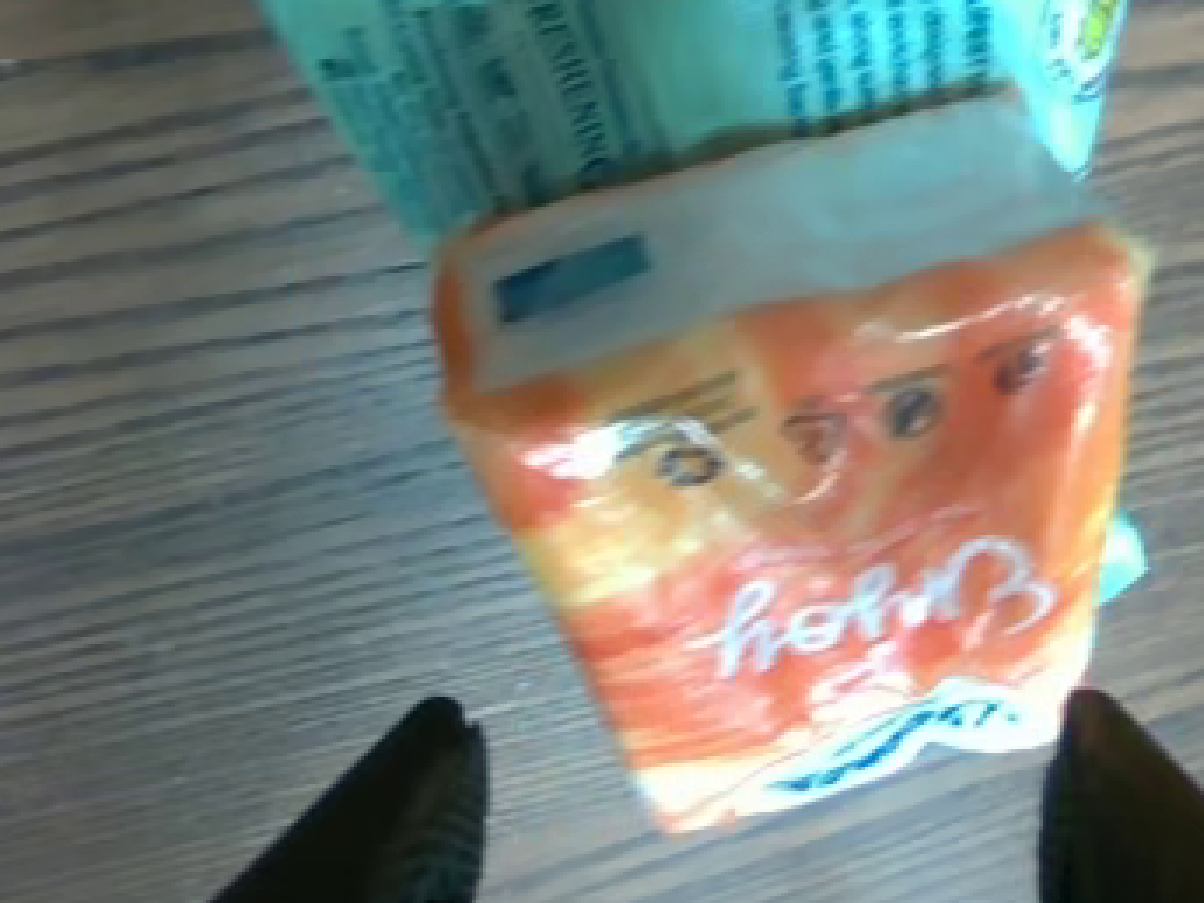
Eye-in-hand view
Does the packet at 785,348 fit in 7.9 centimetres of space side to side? yes
